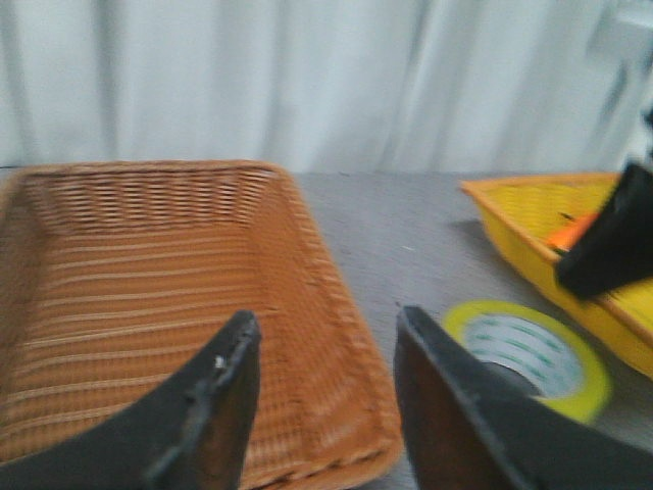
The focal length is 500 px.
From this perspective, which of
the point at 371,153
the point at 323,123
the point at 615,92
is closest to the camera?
the point at 323,123

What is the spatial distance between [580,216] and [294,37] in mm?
388

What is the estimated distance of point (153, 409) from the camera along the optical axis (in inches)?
2.61

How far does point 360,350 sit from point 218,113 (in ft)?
1.27

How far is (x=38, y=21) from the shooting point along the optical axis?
0.49 meters

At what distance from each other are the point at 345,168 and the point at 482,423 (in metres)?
0.61

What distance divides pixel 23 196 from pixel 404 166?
1.499 ft

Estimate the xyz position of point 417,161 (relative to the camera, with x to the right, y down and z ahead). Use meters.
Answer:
(0.126, -0.088, 0.700)

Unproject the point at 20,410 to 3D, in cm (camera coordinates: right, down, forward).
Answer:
(-17.7, 10.8, 29.4)

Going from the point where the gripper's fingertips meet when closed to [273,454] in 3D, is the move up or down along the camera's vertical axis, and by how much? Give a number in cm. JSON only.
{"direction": "down", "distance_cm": 9.8}

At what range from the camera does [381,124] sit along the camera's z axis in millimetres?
637

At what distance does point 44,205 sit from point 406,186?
41.7 cm

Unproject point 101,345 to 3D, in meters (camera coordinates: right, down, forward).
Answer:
(-0.153, 0.082, 0.345)

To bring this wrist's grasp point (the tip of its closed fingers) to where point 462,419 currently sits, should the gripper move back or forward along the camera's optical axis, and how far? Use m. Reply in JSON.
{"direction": "back", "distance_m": 0.044}

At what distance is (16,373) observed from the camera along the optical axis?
31.5 centimetres

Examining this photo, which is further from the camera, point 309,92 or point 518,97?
point 518,97

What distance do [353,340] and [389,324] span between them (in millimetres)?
125

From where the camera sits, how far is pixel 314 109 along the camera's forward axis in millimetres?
616

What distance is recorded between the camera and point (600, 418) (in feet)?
1.20

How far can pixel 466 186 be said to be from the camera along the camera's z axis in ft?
1.73

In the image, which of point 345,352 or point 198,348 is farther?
point 345,352

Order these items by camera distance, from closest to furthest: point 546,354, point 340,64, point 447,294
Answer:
point 546,354, point 447,294, point 340,64

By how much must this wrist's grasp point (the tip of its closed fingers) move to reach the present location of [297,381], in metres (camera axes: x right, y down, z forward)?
(-0.019, 0.070, 0.217)

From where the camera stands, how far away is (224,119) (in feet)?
1.96

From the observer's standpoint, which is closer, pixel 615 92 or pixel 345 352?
pixel 345 352

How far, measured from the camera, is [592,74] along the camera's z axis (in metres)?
0.70

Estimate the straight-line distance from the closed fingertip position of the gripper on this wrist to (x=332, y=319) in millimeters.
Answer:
214
